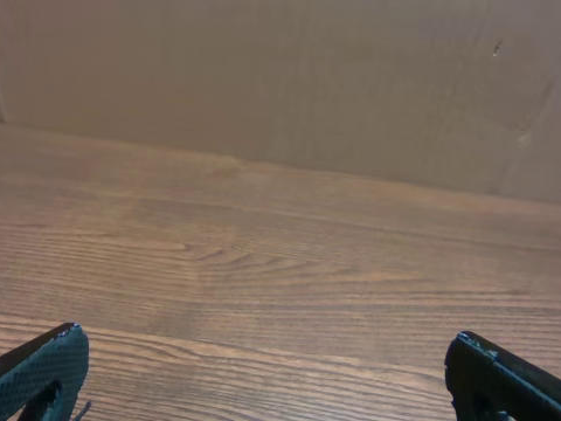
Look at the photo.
Operator: Is distance camera to point (163, 163) smaller than 31 centimeters?
[a] No
[b] Yes
Robot: [a] No
Operator: Where along the depth axis is point (535, 60), counting from the camera?
[a] 230.3 centimeters
[b] 110.5 centimeters
[c] 53.1 centimeters
[d] 479.9 centimeters
Robot: [c] 53.1 centimeters
Operator: Which of point (422, 318) and point (304, 378) is the camera farther from?
[a] point (422, 318)
[b] point (304, 378)
Robot: [a] point (422, 318)
Operator: Compared with point (167, 349), is point (440, 325) farther from the camera?
[a] Yes
[b] No
Robot: [a] Yes
Operator: I want to know how far point (490, 234) is from the camera.
[a] 36.5 centimeters
[b] 52.0 centimeters
Robot: [b] 52.0 centimeters
